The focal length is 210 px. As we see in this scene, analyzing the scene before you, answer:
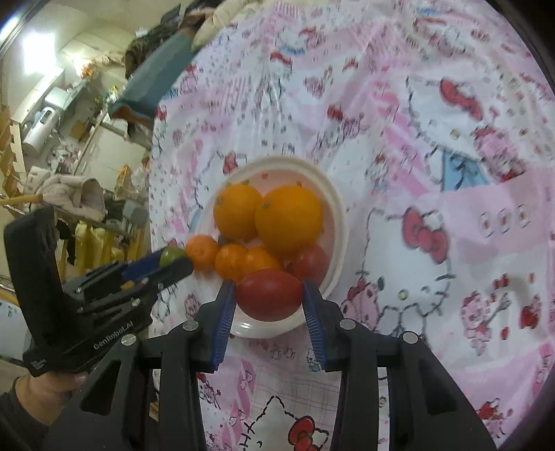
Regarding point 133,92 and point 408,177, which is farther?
point 133,92

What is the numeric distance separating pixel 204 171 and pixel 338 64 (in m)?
0.269

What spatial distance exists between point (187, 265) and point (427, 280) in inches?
7.75

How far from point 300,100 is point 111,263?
0.987ft

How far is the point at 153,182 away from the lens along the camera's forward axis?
1.413ft

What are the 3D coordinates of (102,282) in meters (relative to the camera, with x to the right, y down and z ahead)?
(-0.153, 0.048, 0.149)

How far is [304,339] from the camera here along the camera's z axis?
0.575ft

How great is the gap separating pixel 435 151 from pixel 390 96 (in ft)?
0.271

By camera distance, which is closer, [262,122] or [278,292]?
[278,292]

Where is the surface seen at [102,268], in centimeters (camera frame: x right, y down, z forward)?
(-17.1, 3.8, 16.9)

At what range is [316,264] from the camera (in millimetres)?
166

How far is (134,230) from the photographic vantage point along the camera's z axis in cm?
166.5

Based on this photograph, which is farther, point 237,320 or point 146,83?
point 146,83

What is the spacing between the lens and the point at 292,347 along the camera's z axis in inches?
7.11

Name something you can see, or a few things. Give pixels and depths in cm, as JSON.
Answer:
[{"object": "oval red tomato", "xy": [269, 295], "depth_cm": 12.1}]

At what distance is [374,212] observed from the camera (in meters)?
0.158

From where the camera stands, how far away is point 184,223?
1.013 ft

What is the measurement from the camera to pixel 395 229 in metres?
0.144
